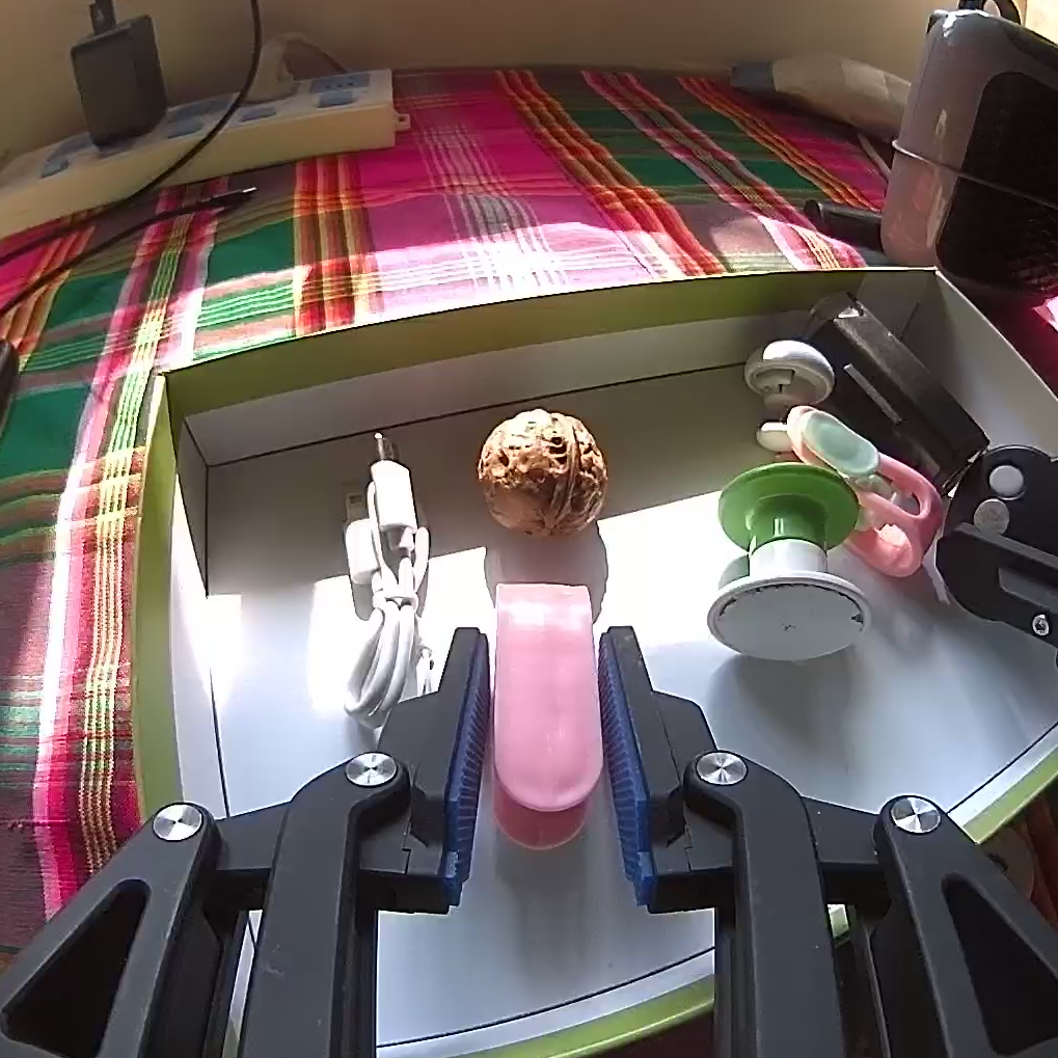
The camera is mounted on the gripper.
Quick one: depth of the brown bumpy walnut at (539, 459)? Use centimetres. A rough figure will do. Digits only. 14
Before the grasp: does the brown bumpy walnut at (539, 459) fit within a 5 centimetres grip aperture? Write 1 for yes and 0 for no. 1
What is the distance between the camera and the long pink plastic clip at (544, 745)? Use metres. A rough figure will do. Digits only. 0.10
